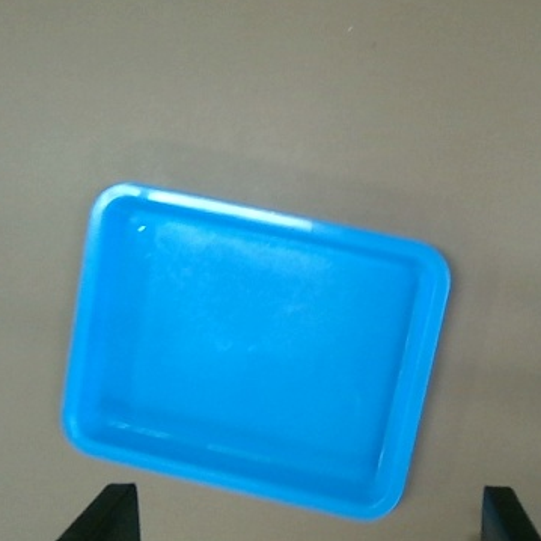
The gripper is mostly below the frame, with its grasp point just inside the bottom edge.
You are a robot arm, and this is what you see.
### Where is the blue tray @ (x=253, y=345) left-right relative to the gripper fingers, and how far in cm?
Left 8.0cm

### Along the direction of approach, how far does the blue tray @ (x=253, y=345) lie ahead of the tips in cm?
Approximately 39.9cm

